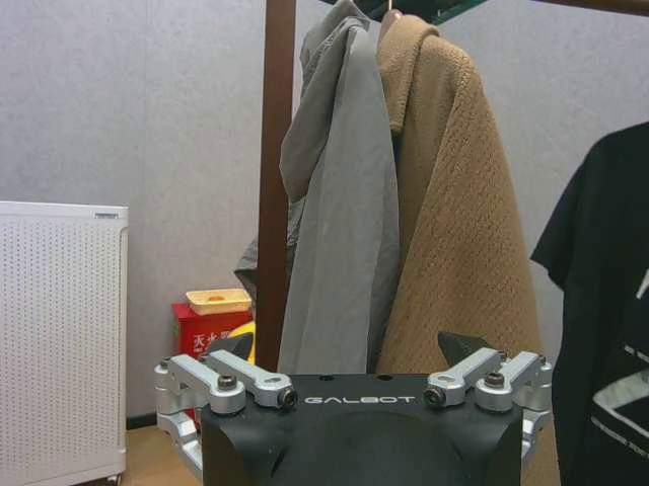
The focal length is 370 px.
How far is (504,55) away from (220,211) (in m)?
1.427

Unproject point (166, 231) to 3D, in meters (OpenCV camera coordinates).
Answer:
(-0.596, -0.033, 1.460)

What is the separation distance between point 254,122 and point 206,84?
24.2cm

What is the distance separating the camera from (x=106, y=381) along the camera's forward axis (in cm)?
122.6

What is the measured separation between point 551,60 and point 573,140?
34.6cm

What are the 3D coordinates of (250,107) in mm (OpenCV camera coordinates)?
(-283, -571, 1584)

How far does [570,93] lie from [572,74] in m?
0.071

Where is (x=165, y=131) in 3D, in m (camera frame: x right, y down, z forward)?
(-0.609, -0.440, 1.478)

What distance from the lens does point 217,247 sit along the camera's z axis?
5.041ft

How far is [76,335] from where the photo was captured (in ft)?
3.745

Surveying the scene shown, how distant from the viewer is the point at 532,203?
1.373 m

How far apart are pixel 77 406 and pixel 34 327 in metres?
0.317

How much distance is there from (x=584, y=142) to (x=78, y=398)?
6.564 ft

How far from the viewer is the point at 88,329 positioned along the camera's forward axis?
1152 millimetres

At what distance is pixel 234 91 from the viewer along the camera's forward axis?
1562mm

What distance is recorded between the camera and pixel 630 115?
1240mm

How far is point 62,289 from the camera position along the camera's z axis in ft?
3.646

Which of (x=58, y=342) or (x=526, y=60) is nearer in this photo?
(x=58, y=342)

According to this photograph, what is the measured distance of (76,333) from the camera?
114.1cm

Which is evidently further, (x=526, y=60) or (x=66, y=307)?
(x=526, y=60)
